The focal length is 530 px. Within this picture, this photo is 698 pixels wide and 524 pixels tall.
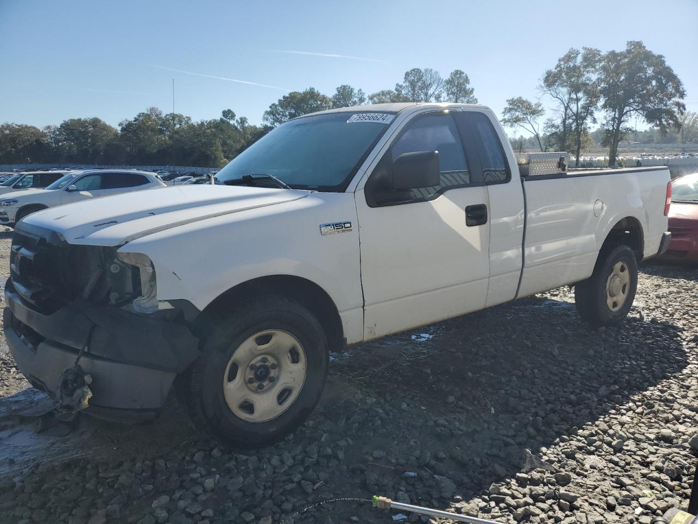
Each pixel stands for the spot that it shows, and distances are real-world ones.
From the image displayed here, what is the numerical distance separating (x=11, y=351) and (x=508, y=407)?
3.18 metres

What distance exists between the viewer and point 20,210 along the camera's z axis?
555 inches

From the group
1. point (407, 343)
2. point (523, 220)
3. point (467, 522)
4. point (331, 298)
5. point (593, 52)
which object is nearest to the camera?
point (467, 522)

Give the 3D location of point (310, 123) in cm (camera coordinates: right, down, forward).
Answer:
(-30, -108, 416)

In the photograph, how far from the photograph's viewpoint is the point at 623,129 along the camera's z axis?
53344 mm

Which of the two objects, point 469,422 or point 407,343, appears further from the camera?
point 407,343

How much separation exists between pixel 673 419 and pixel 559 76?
58391mm

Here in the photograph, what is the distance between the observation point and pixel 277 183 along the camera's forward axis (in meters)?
3.51

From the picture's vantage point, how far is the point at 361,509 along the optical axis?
2.54m

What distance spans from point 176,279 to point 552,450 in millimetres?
2340

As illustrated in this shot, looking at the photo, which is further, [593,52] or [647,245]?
[593,52]

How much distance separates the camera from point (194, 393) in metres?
2.68

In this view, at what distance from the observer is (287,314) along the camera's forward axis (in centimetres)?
292

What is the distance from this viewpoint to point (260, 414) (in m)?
2.97

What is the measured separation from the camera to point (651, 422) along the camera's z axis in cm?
348

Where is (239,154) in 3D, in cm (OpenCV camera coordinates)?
(-91, -89, 442)

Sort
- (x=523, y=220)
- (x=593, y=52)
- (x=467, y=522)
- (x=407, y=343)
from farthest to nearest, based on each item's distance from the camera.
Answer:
1. (x=593, y=52)
2. (x=407, y=343)
3. (x=523, y=220)
4. (x=467, y=522)

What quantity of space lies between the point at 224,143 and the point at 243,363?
80.5 meters

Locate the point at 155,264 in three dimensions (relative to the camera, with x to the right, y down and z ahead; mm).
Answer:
(-924, 12, 2527)

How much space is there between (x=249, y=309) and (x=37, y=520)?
135cm

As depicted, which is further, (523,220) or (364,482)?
(523,220)

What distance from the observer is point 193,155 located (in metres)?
77.8

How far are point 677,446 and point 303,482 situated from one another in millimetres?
2261
